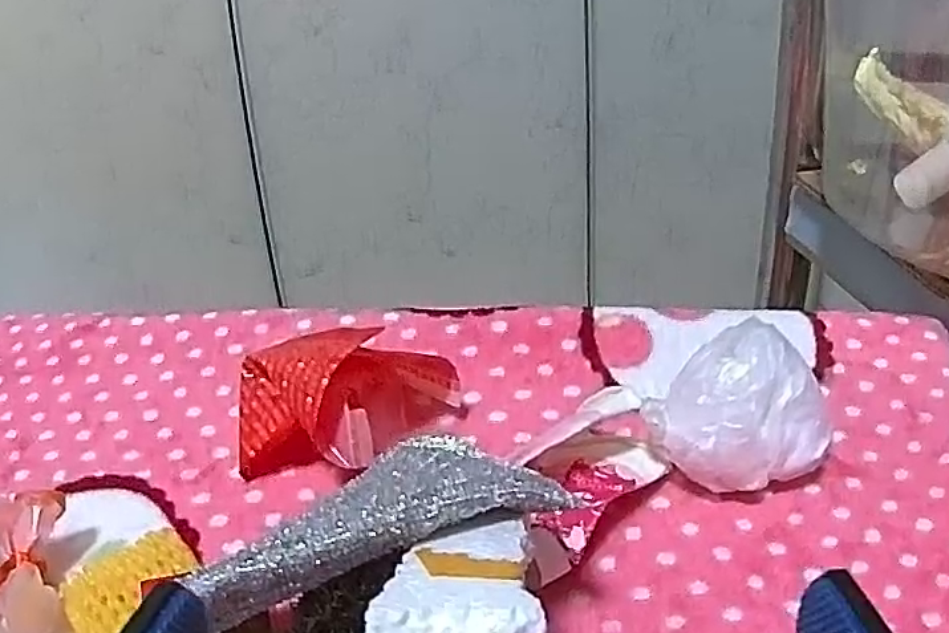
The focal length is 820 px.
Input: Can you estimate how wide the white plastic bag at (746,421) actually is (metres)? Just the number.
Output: 0.061
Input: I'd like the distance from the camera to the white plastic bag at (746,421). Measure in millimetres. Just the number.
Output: 282
